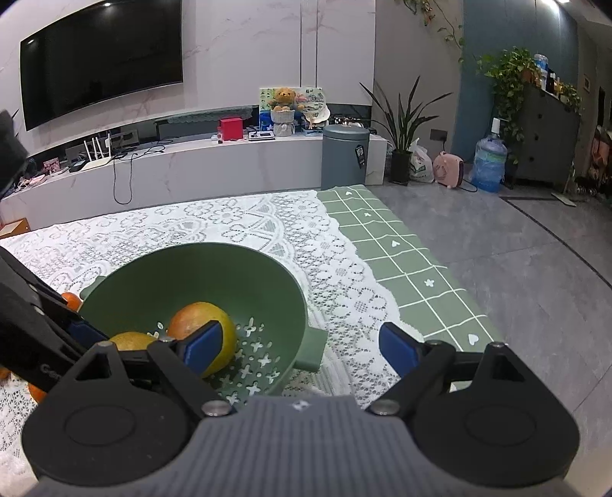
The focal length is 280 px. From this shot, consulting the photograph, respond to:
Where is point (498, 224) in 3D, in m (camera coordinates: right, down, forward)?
(1.153, -0.192, 1.391)

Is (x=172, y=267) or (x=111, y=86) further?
(x=111, y=86)

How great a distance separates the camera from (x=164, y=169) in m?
1.415

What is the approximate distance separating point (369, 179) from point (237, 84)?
100.4 centimetres

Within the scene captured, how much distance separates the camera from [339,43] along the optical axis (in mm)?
1420

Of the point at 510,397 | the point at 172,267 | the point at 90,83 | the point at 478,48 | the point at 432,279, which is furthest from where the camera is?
the point at 478,48

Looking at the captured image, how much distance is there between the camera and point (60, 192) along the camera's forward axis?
127.6cm

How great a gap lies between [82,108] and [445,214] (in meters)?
2.334

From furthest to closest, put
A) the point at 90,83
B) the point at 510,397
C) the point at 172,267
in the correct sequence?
1. the point at 90,83
2. the point at 172,267
3. the point at 510,397

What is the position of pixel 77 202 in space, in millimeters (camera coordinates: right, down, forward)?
(-1378, -340, 1345)

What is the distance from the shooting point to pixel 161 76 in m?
1.246

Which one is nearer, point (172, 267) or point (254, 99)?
point (172, 267)

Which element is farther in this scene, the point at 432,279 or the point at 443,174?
the point at 443,174

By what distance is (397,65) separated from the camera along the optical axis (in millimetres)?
1546

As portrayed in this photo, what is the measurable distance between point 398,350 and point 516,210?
2103 mm

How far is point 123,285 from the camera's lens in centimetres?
23.9

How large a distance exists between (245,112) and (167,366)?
183.4cm

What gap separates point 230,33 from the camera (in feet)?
4.120

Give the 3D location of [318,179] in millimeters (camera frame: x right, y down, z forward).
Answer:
(98, -460, 1648)

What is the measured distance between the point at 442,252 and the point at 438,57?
1.517 metres

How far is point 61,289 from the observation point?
32.0 cm

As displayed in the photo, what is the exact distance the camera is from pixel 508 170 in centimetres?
183.3

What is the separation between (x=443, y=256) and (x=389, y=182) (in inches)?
32.68
